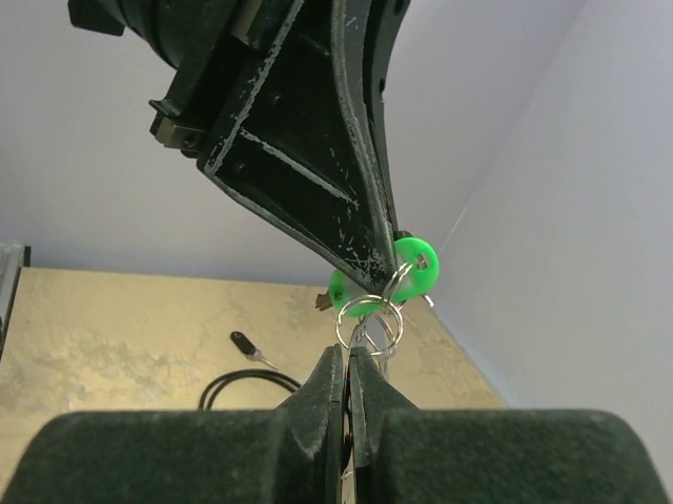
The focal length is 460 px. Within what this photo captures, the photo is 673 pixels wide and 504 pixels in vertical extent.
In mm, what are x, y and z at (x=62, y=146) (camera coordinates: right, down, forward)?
(-357, -138, 607)

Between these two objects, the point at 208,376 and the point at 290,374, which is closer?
the point at 208,376

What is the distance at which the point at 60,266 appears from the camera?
2.287 ft

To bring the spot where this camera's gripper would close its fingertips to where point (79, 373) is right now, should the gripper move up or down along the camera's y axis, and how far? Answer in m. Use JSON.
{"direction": "down", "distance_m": 0.112}

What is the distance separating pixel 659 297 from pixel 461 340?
0.376 metres

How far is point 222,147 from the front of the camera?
0.171m

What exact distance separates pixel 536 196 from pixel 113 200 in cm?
69.1

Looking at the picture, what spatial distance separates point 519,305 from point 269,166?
2.383 ft

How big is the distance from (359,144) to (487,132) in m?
0.766

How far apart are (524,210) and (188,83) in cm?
76.2

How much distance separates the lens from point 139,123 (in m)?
0.623

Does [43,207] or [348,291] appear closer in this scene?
[348,291]

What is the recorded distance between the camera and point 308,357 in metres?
0.690

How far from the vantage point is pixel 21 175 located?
61.1cm

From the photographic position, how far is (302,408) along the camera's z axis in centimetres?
8.5

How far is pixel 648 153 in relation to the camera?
641mm

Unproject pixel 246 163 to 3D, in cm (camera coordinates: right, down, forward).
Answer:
(-3.5, -3.4, 17.9)

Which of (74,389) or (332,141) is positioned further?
(74,389)

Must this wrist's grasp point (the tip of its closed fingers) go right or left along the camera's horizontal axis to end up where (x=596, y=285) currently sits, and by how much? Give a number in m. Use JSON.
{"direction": "right", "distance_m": 0.398}

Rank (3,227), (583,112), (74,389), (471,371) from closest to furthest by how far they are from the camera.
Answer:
1. (74,389)
2. (3,227)
3. (583,112)
4. (471,371)

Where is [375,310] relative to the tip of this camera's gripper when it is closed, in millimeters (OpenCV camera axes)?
(12, -5, 31)

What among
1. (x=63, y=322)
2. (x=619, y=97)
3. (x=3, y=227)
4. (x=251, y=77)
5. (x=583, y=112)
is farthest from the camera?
(x=583, y=112)

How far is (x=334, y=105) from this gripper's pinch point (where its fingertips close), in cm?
8.3

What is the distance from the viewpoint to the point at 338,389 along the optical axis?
0.100 metres

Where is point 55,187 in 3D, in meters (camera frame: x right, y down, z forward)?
(-0.383, -0.088, 0.633)

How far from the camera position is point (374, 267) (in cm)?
17.1

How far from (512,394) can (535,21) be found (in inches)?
25.23
